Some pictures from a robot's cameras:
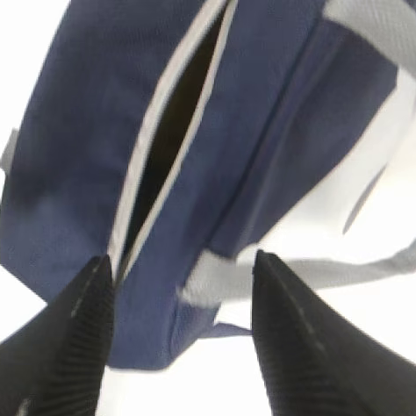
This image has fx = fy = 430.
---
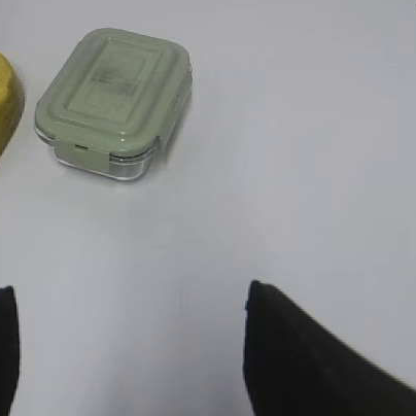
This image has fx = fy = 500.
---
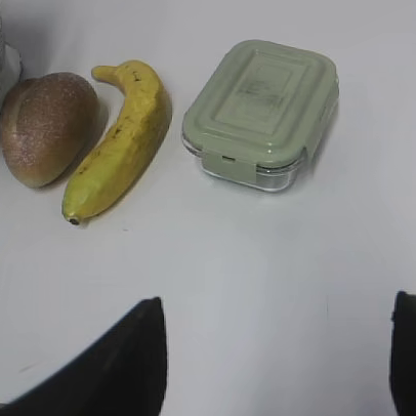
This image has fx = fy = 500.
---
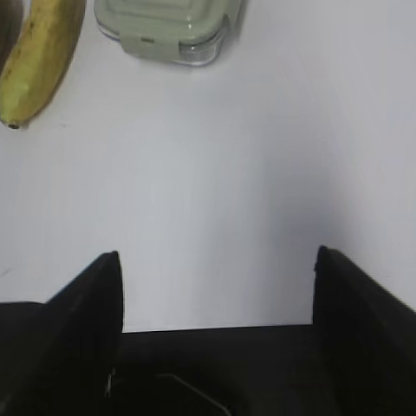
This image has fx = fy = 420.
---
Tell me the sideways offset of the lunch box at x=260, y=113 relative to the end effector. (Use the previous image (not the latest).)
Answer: 0.8 centimeters to the left
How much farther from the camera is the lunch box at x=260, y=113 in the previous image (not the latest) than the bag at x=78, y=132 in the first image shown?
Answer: 23.8 centimeters
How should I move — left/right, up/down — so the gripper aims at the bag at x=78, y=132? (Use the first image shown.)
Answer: 3.9 centimeters to the left, 2.6 centimeters up
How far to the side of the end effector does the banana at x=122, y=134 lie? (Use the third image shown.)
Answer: 12.4 centimeters to the left
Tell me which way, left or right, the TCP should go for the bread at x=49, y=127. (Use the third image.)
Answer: Left
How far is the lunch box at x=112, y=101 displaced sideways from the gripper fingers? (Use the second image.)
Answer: 0.9 centimeters to the left
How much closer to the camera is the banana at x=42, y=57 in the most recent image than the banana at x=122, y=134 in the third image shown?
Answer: 8.3 centimeters
